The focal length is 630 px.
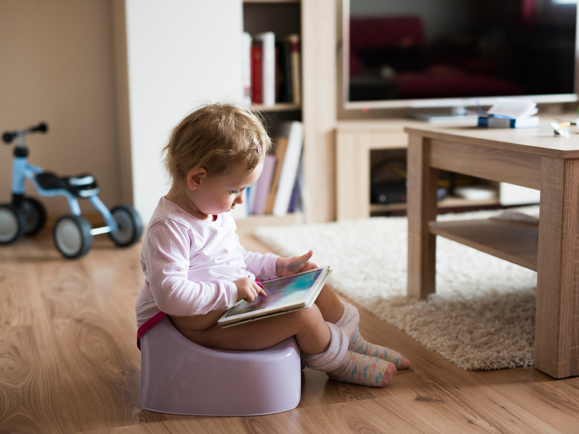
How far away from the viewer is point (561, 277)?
1211mm

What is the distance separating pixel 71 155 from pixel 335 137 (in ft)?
3.92

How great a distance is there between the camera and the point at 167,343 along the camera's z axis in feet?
3.80

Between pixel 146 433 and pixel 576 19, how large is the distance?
2.86 meters

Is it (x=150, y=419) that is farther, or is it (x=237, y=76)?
(x=237, y=76)

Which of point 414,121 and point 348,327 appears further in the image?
point 414,121

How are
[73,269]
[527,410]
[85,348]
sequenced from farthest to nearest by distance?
[73,269] → [85,348] → [527,410]

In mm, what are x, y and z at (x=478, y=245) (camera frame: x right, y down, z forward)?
(451, 67, 1489)

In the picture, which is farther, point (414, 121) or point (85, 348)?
point (414, 121)

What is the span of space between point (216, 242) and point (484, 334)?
0.70 metres

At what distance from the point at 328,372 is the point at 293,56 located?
1784 millimetres

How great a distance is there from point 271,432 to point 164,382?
22cm

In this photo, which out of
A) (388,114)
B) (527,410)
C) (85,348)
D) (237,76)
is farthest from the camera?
(388,114)

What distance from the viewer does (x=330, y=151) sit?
2.80 meters

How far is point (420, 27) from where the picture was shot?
9.52 feet

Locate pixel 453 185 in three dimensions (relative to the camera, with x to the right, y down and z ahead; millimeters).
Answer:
(799, -152, 3050)

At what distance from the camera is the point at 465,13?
2.95 meters

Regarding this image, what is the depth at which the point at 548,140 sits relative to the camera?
133 cm

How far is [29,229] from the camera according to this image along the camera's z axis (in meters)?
2.67

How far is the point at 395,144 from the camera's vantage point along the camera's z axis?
9.09 ft

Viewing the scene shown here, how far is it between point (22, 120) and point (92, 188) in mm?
630

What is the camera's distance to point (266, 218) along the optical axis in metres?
2.78

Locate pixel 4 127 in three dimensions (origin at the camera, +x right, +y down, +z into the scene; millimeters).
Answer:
(-1237, -390, 2759)
